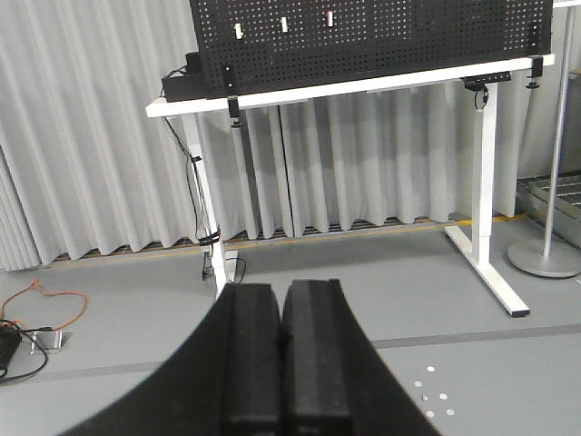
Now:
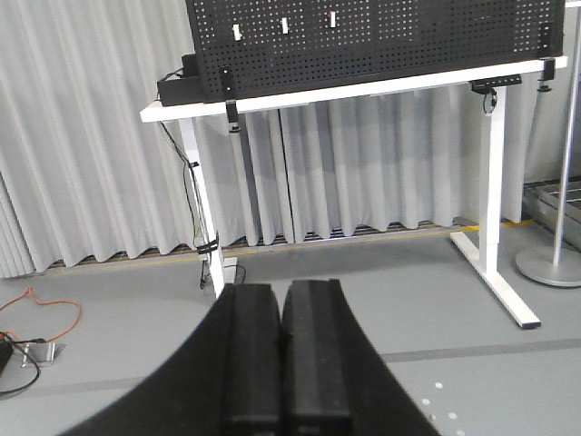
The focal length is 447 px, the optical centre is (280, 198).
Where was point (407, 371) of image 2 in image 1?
[400, 356]
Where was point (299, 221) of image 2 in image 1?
[298, 215]
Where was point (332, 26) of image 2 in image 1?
[330, 25]
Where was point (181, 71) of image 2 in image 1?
[184, 68]
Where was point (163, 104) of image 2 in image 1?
[168, 100]
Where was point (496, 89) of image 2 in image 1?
[487, 86]
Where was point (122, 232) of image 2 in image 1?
[125, 227]
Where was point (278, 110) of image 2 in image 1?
[278, 106]
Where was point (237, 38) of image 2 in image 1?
[238, 37]
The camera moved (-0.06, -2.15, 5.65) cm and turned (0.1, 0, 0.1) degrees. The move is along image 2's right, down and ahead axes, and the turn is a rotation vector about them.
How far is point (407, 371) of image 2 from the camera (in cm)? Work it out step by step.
Same point in image 1: (400, 356)
Lens distortion: small
With the camera's turn undone = (400, 356) rotated by (-0.1, 0, -0.1) degrees = (400, 357)
Parallax in y = 357 - 371 = -14 px
Pixels from centre = 357 - 198 = 159 px
Depth = (focal length × move down - pixels from centre × move ahead) / parallax = (447 × (-2.15) - 159 × 5.65) / (-14) = (-961.05 - 898.35) / (-14) = -1859.4 / (-14) = 132.8 cm
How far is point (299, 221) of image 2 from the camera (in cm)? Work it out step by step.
Same point in image 1: (298, 215)
Lens distortion: small
With the camera's turn undone = (298, 215) rotated by (-0.1, 0, -0.1) degrees = (298, 216)
Parallax in y = 216 - 221 = -5 px, too small to triangulate
Depth by eye ≈ 211.3 cm
